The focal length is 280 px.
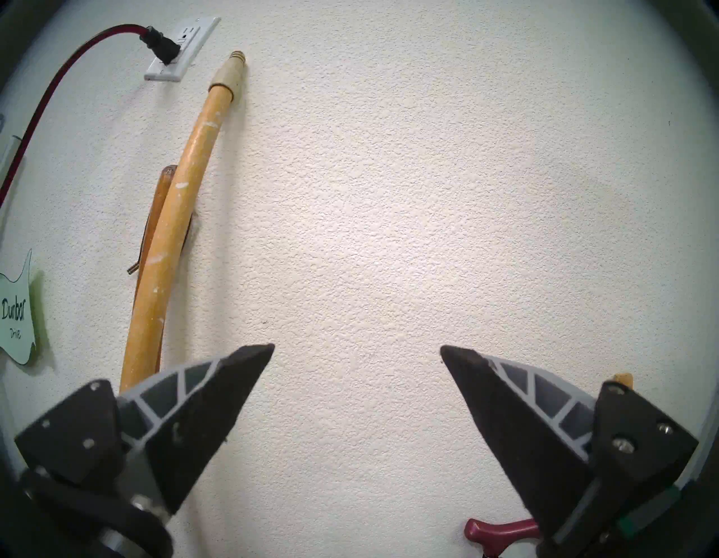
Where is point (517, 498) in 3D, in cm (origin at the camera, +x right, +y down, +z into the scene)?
(17.8, 24.5, 25.2)

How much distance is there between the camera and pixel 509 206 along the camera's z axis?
272mm

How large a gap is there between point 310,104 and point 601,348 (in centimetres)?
41.9

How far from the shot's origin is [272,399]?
0.863 feet

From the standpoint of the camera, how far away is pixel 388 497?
0.255 m

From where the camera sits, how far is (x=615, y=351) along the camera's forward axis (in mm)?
260

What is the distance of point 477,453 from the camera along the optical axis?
25.7cm

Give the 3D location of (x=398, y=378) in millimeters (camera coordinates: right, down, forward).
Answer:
(40, 98, 263)

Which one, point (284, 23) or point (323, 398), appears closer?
point (323, 398)

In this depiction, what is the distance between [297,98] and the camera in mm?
282

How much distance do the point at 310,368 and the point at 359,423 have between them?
0.073 m

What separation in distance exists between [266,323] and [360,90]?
26.9 cm

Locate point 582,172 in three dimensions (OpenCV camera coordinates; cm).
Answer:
(25.8, -12.0, 27.3)

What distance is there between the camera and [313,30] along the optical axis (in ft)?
0.947

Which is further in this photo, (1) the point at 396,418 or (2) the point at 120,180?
(2) the point at 120,180

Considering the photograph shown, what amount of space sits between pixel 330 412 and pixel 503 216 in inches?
10.41

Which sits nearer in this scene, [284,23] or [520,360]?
[520,360]

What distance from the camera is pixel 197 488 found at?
0.844 feet

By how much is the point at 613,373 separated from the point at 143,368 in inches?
17.96

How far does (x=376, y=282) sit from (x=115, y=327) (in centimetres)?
29.8

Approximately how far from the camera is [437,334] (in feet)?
0.869
